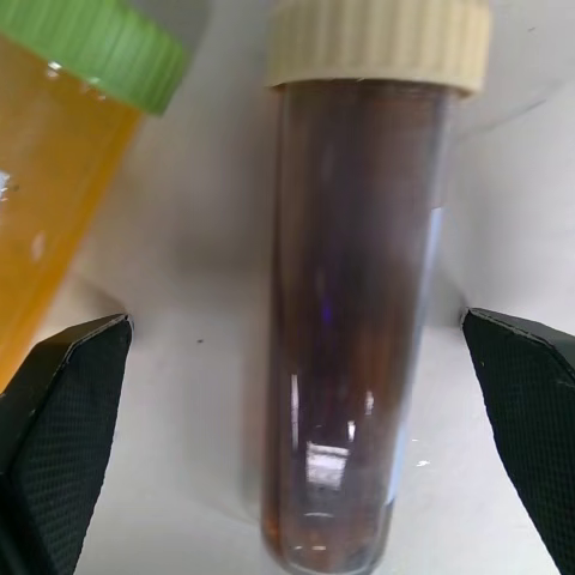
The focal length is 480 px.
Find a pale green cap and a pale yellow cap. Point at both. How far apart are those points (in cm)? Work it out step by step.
Pale green cap: at (100, 41), depth ≈ 6.7 cm
Pale yellow cap: at (411, 41), depth ≈ 6.5 cm
Gap in the image plane ≈ 4.4 cm
Depth gap = 6.7 - 6.5 = 0.2 cm
Distance = √(gap in the image plane² + depth gap²) = √(4.4² + 0.2²) = 4.4 cm
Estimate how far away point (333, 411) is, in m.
0.09
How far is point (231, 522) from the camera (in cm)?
12.8
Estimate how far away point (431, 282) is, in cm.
10.1
